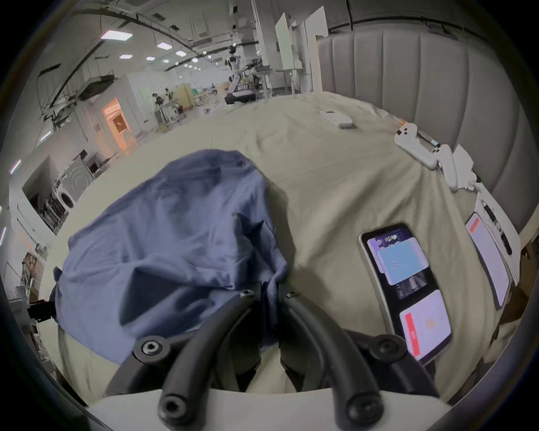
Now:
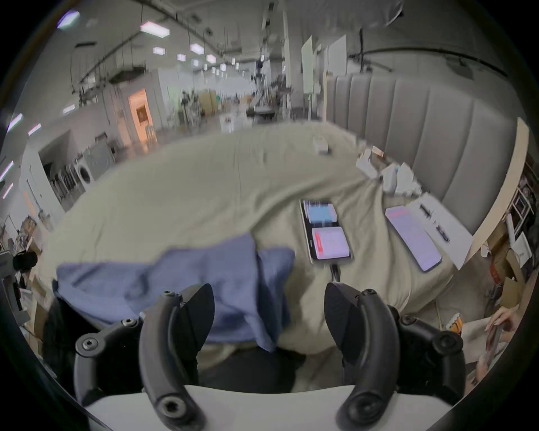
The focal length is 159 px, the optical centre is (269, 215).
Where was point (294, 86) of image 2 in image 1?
[273, 66]
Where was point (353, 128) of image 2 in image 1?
[365, 95]
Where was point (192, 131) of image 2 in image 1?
[171, 127]
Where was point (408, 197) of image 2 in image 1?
[470, 192]
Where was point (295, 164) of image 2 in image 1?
[314, 149]
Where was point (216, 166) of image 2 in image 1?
hidden
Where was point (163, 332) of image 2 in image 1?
on the gripper
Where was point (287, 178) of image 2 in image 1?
[313, 178]
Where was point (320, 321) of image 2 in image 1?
out of view
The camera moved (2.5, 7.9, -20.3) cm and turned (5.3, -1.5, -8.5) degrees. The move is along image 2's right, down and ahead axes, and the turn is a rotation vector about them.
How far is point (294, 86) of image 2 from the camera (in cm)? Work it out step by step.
In image 1: (273, 66)
Lens distortion: too large to triangulate
Estimated depth ≈ 403.0 cm
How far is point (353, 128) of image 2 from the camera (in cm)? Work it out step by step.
In image 1: (365, 95)
Lens distortion: too large to triangulate
Estimated depth ≈ 68.0 cm
